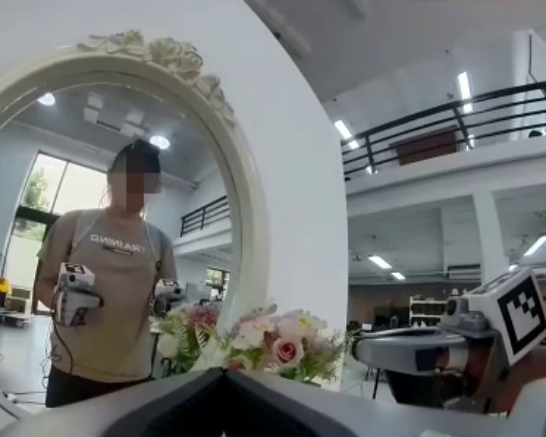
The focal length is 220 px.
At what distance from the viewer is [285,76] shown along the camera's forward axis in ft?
2.680

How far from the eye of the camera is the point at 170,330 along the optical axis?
33.5 centimetres

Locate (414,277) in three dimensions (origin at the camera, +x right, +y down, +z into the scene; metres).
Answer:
(4.119, 1.517, 5.950)

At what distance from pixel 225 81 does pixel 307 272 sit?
521 mm

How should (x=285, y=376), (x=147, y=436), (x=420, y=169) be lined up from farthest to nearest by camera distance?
(x=420, y=169)
(x=285, y=376)
(x=147, y=436)

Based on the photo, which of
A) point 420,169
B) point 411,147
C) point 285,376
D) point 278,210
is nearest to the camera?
point 285,376

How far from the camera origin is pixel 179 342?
0.326 meters

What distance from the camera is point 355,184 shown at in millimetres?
3345

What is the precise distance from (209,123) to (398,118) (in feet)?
13.478

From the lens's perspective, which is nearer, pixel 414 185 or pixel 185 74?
pixel 185 74

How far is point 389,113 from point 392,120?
12.7 cm

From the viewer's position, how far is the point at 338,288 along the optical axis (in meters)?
0.824

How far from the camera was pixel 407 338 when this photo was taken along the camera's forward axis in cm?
18.1

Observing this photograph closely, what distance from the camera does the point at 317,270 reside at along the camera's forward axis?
2.218 feet

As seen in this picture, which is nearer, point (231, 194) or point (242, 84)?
point (231, 194)

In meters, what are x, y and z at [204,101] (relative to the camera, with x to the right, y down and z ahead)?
(-0.114, -0.216, 0.380)

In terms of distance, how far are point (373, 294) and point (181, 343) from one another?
6.334 metres

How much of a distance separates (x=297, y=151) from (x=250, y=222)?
15.02 inches

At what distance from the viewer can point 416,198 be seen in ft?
8.947

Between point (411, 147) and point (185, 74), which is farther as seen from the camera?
point (411, 147)

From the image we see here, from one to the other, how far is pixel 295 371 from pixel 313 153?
74.1 cm

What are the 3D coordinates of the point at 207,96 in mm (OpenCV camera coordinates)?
(-109, -228, 382)

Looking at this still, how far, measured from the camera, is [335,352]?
29.2 centimetres
